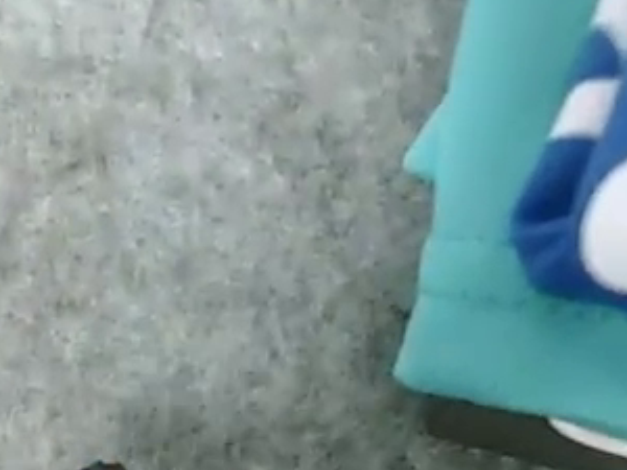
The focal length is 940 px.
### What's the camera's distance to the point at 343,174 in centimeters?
14.7

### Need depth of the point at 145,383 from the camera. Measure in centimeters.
13.6

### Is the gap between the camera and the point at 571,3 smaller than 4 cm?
no

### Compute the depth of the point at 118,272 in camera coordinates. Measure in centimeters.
13.9

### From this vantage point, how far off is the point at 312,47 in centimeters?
15.1

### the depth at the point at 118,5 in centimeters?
14.7

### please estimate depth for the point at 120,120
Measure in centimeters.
14.4

